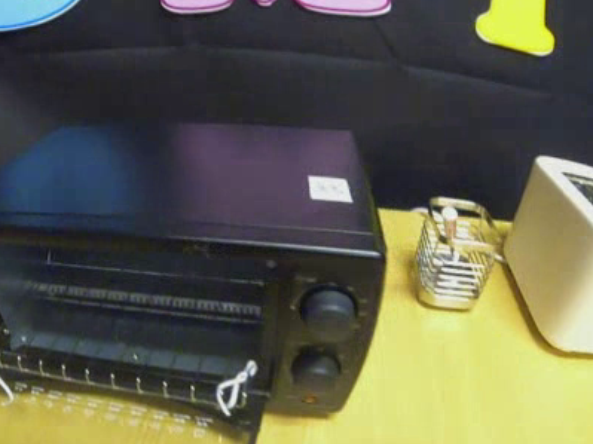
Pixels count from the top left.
> Relative to the wooden worktop at (546, 420), how far back does the spot at (396, 266) sit? Answer in centimeters.
21.2 cm
> Relative to the spot at (324, 389), how far back does the spot at (544, 297) sit? Answer in centimeters.
14.9 cm
> Relative to the spot at (326, 279), how far back does the spot at (520, 119) sit? Answer in centimeters.
48.2 cm
